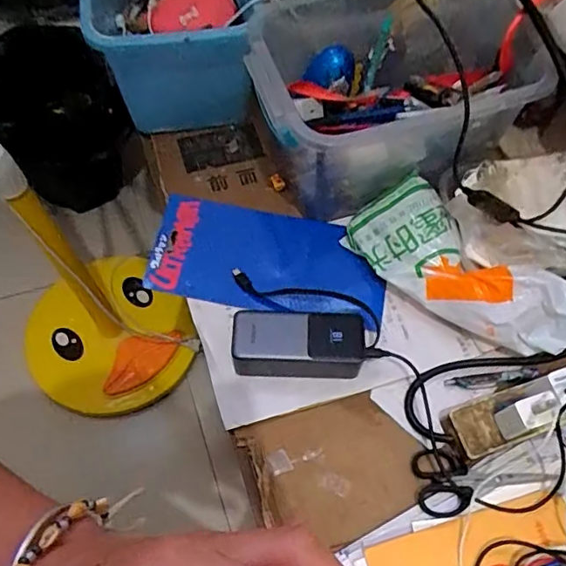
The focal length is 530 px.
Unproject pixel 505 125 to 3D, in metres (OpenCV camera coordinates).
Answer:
(0.235, -0.164, 0.578)

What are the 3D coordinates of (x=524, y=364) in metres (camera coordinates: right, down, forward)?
(0.253, 0.086, 0.544)

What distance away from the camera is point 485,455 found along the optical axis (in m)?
0.483

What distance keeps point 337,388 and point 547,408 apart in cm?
19.3

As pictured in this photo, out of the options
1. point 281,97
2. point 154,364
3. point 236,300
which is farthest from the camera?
point 154,364

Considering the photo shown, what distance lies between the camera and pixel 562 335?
1.725ft

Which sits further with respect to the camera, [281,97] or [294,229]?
[294,229]

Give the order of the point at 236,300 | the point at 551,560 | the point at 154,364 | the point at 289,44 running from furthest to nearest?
1. the point at 154,364
2. the point at 289,44
3. the point at 236,300
4. the point at 551,560

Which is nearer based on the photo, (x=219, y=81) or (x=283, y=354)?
(x=283, y=354)

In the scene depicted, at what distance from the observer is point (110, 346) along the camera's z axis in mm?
969

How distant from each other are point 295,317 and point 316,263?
0.321 ft

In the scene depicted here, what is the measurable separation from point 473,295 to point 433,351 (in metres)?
0.071

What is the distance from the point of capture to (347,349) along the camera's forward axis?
1.675 ft

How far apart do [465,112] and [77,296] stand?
744 millimetres

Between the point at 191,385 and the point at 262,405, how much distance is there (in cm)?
42.3

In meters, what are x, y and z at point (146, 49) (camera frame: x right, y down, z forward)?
(-0.149, -0.252, 0.619)

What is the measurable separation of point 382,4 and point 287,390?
0.451 metres

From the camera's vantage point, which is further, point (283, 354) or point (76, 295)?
point (76, 295)

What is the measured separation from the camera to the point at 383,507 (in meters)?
0.473

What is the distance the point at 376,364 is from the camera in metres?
0.539

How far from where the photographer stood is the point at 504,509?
46.0cm

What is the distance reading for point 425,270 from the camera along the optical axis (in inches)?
21.74

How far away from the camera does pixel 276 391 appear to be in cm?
52.9
